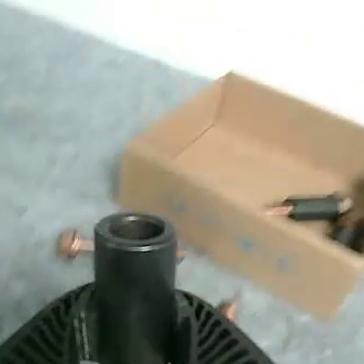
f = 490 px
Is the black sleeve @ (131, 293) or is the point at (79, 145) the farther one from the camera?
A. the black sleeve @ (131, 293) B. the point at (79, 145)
B
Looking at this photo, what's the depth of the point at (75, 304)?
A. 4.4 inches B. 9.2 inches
A
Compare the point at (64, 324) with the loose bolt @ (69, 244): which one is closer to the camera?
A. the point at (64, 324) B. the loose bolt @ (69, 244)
A
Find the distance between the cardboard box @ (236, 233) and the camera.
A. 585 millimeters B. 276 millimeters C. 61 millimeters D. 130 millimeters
B
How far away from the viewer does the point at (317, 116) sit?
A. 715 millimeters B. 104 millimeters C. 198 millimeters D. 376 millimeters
D
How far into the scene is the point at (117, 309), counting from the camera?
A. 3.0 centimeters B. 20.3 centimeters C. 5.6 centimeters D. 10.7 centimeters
D
